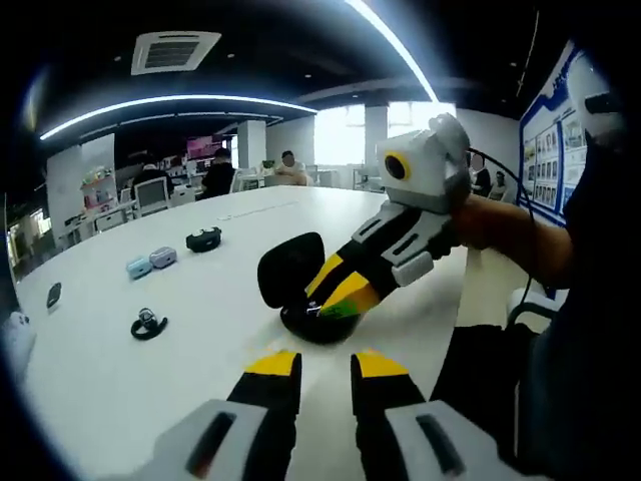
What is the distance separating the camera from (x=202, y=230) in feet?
1.150

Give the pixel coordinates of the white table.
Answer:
[120, 391]

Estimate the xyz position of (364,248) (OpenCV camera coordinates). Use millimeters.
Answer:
(35, -5, 190)

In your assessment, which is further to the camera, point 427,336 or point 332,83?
point 332,83

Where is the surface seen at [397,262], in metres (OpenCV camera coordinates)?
(0.053, 0.006, 0.149)

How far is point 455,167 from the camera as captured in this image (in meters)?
0.131

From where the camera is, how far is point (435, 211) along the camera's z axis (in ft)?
0.519

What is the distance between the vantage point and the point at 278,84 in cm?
322.0

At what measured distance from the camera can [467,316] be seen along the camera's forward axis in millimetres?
1192

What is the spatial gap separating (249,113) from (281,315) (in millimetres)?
6262

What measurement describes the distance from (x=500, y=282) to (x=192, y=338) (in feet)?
7.515

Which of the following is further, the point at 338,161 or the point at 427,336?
the point at 338,161

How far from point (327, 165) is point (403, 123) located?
2.228 metres

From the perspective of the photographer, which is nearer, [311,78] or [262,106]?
[311,78]

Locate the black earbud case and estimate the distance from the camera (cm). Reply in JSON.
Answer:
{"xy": [300, 291], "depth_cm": 19.4}

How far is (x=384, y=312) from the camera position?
0.652ft

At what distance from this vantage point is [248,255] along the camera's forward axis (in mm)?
325

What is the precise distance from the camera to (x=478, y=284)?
1546mm

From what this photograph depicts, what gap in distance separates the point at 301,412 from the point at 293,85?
193.14 inches
